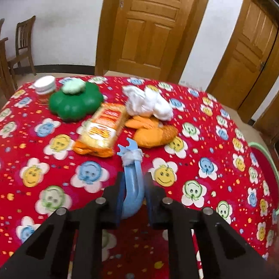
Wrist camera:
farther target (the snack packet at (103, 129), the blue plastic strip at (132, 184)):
The snack packet.
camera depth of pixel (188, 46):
1027 mm.
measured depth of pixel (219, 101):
1673 mm.
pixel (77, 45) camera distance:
1095 mm.
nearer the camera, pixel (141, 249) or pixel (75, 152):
Pixel (141, 249).
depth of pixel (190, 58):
1119 mm.
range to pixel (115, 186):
89 mm.
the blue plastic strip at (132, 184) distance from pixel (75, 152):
86 mm.
